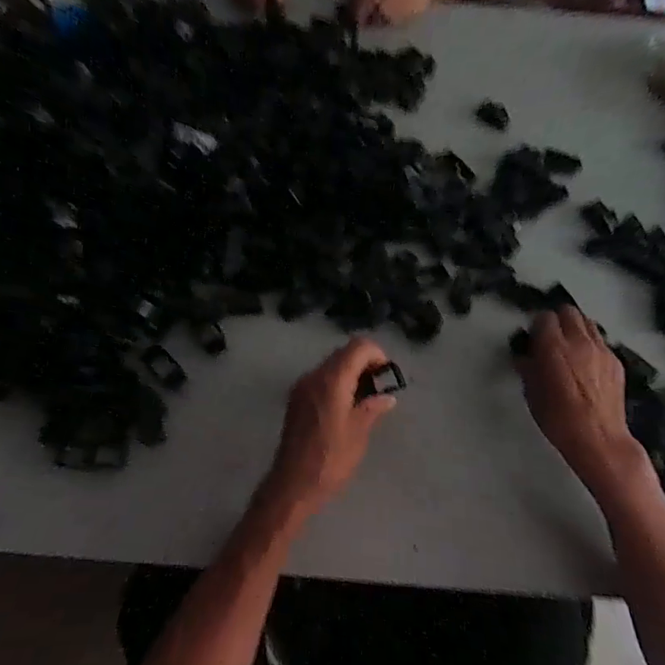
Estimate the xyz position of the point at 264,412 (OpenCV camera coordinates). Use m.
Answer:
(-0.065, 0.076, 0.411)

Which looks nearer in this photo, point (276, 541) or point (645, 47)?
point (276, 541)

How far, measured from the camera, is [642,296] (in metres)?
0.457

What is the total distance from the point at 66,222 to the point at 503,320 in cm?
40.7

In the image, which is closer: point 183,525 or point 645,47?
point 183,525

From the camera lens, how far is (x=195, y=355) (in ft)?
1.318

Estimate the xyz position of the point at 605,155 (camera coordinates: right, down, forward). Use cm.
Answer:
(34.2, -22.1, 54.1)

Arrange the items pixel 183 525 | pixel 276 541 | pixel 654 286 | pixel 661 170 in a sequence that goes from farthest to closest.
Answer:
pixel 661 170 > pixel 654 286 > pixel 183 525 > pixel 276 541

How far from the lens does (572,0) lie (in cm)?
133.3

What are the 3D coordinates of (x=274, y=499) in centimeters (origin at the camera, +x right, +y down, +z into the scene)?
(-4.1, 11.8, 30.4)

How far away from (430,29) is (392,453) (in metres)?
0.609

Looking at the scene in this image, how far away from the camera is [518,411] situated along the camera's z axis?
398 millimetres

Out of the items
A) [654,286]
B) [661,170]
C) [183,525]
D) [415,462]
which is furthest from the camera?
[661,170]

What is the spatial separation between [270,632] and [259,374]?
308 millimetres

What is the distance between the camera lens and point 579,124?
57.8 centimetres

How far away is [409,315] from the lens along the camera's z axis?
0.433 meters

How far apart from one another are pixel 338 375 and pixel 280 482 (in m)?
0.086

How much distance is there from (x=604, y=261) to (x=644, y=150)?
19.6 cm

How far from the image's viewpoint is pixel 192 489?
383 mm

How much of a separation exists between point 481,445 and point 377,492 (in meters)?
0.107

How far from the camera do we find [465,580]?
0.382 m

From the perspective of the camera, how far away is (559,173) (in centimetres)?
50.9

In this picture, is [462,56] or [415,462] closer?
[415,462]
